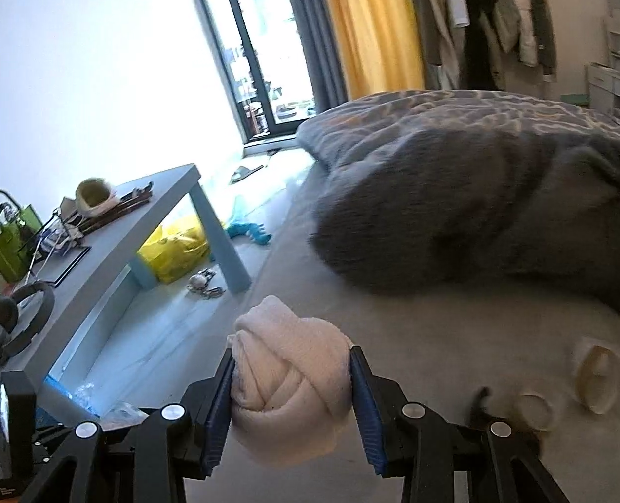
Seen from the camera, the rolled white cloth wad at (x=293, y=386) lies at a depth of 96 mm.
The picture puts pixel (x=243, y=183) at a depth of 1759 mm.
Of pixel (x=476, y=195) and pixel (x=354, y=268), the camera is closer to pixel (x=476, y=195).
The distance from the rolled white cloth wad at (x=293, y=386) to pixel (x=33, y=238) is 923 mm.
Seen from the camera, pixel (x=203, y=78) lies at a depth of 1716 mm.
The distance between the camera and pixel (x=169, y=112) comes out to 1414 mm.
